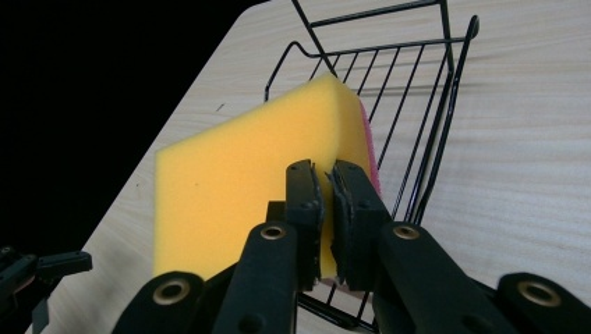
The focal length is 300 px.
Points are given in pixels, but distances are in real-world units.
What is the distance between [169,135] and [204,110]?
6.6 cm

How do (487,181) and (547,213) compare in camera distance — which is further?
(487,181)

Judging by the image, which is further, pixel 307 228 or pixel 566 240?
pixel 566 240

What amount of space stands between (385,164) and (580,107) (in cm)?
11.6

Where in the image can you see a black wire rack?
(418, 118)

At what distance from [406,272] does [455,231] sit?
0.459 ft

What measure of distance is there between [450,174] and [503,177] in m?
0.03

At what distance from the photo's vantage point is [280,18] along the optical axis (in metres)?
0.44

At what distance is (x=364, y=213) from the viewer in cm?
7.5

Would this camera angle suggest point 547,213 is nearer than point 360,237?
No

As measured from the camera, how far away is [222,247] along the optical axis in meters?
0.14

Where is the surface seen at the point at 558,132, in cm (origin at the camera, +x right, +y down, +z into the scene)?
(15.4, -2.0, 17.5)

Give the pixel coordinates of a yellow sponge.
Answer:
(258,181)

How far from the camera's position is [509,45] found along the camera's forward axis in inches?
8.73

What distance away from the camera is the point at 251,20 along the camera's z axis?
48.9 cm

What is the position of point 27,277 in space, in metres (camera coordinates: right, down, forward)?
(-0.241, 0.100, 0.272)

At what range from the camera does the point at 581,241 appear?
14.6 cm

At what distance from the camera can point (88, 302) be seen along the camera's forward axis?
12.86 inches

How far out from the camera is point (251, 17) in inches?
19.51
